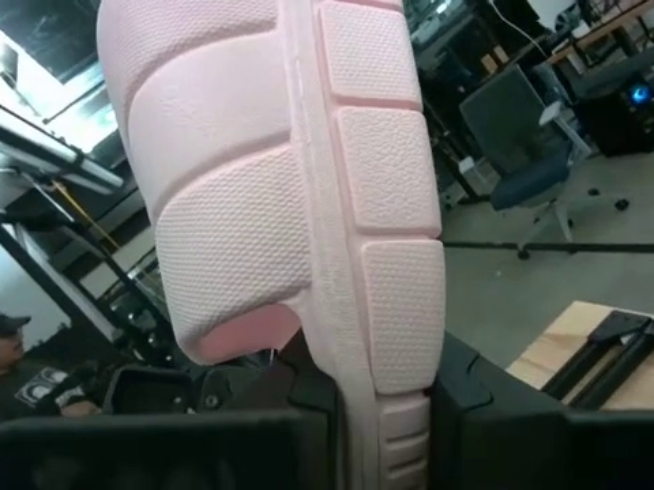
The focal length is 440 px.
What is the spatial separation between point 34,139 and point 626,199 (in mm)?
3571

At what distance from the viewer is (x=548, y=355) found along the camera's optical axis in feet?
2.212

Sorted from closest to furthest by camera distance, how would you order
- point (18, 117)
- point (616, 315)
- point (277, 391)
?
point (277, 391)
point (616, 315)
point (18, 117)

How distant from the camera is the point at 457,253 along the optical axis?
3847 millimetres

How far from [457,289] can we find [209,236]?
336.7 centimetres

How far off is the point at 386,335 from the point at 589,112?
381.9 centimetres

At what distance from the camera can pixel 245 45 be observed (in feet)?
0.274

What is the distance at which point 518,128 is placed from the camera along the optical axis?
2.799 m

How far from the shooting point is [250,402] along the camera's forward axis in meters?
0.061

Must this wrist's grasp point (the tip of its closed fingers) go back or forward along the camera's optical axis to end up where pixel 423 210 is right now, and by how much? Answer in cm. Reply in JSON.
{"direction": "back", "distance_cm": 2.8}

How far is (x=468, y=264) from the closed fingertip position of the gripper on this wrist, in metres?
3.566

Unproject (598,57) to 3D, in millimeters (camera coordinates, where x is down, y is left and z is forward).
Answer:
(-1493, -2167, 3460)

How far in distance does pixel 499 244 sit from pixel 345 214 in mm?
3609

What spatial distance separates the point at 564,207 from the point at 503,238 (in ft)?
2.094

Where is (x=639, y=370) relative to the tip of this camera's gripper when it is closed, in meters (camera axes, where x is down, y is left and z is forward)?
(0.140, -0.379, 0.437)

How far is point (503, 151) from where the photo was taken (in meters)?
2.927

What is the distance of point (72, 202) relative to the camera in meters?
4.096

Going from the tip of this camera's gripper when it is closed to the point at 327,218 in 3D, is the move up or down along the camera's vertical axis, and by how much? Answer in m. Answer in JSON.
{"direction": "up", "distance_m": 0.022}

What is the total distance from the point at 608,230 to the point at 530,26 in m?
2.017

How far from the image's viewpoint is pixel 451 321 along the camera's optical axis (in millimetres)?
2920

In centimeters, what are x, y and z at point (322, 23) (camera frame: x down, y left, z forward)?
(-4.1, 0.1, 8.2)

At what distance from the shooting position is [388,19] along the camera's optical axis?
0.087 metres

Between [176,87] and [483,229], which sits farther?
[483,229]

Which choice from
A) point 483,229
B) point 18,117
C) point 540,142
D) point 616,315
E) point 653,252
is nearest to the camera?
point 616,315

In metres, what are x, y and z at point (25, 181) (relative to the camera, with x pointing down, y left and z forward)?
(-0.542, 2.578, 3.774)

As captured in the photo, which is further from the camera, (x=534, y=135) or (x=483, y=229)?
(x=483, y=229)

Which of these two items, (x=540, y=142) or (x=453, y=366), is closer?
(x=453, y=366)
